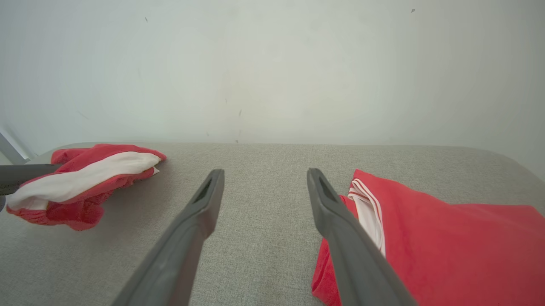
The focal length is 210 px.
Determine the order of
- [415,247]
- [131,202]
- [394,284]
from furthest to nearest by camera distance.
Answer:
1. [131,202]
2. [415,247]
3. [394,284]

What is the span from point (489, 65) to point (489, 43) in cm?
4.3

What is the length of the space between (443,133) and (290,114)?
0.364 m

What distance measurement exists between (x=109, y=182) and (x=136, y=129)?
1.760ft

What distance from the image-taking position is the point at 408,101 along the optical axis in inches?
17.90

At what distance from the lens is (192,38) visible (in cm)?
47.3

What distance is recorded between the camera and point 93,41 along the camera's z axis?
524 millimetres

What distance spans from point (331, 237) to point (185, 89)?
0.570 meters

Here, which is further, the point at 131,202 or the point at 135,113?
the point at 135,113

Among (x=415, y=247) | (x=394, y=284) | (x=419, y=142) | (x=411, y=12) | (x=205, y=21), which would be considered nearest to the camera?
(x=394, y=284)

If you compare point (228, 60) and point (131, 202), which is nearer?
point (131, 202)

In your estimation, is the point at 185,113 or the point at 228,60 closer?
the point at 228,60

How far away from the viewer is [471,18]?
1.151ft

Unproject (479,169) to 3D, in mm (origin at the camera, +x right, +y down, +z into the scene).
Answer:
(305, 25, 292)

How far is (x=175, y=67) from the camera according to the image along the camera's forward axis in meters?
0.520

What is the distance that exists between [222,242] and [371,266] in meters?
0.193

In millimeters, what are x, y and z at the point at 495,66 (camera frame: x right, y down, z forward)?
(440, -167, 382)

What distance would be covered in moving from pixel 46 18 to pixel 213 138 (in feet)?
1.788

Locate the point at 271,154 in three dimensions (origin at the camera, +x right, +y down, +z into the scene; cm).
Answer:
(0.0, 0.4, 36.8)

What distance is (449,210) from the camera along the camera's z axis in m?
0.199

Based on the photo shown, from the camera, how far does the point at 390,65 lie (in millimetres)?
423

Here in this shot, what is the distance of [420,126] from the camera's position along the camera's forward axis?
479 millimetres

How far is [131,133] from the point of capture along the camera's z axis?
67.7 cm
